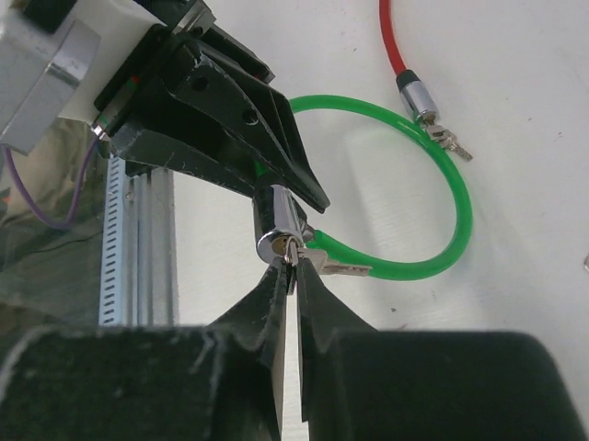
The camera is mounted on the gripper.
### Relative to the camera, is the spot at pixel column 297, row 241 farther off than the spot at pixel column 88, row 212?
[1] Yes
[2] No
[2] No

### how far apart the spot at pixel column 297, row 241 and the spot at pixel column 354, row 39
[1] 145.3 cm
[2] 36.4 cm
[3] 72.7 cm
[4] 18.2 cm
[2] 36.4 cm

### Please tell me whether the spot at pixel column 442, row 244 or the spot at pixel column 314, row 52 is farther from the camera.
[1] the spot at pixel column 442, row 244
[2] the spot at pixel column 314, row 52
[2] the spot at pixel column 314, row 52

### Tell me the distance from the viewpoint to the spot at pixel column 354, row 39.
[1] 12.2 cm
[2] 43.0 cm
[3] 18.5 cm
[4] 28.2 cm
[2] 43.0 cm

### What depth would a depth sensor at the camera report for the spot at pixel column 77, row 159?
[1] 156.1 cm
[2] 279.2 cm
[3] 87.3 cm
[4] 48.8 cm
[3] 87.3 cm

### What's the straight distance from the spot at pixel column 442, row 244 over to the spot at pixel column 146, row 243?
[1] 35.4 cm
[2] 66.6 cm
[1] 35.4 cm

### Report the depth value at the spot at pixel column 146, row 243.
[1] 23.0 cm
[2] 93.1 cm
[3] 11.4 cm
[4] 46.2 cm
[4] 46.2 cm

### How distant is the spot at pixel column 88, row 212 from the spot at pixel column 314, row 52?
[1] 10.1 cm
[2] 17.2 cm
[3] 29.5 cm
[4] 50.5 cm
[4] 50.5 cm

